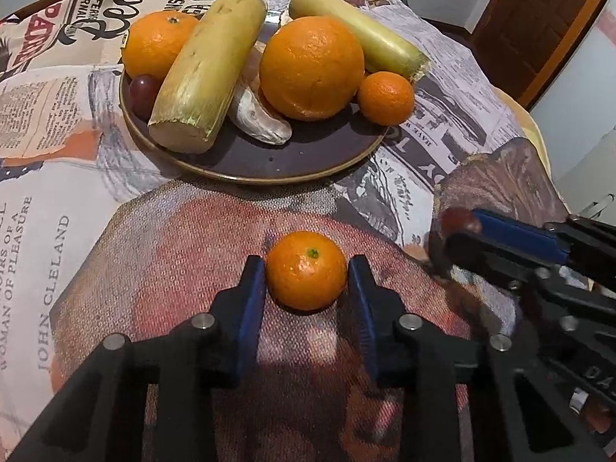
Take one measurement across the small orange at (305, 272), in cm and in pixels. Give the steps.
Physical size ~ 3.3 cm
Edges: (305, 312), (307, 230)
Size in pixels = sqrt((307 - 305)**2 + (312 - 230)**2) = 82 px
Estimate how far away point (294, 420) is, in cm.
9.2
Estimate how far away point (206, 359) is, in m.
0.067
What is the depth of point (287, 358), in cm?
10.9
